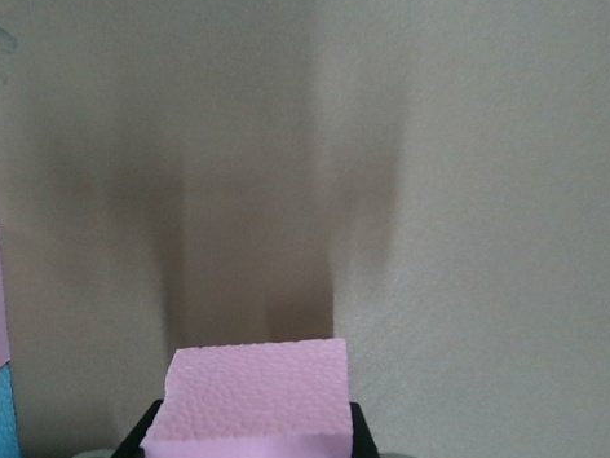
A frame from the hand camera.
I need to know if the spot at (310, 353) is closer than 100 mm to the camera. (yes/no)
No
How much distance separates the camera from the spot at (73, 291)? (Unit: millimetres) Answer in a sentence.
The camera sees the spot at (73, 291) at a depth of 195 mm.
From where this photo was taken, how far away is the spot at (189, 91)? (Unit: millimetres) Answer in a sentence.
The scene depth at the spot at (189, 91) is 179 mm.
